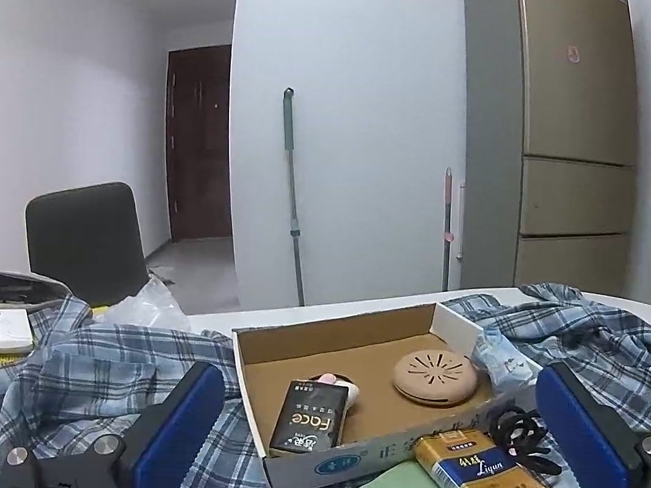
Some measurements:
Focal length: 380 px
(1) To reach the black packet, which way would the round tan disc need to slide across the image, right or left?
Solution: Left.
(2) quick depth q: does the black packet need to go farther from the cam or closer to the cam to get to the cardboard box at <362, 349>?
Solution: Farther.
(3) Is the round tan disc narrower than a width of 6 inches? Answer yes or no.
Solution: Yes.
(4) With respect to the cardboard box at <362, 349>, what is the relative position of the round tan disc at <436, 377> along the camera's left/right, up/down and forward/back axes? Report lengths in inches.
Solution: Right: 2.9 inches; down: 0.4 inches; back: 2.8 inches.
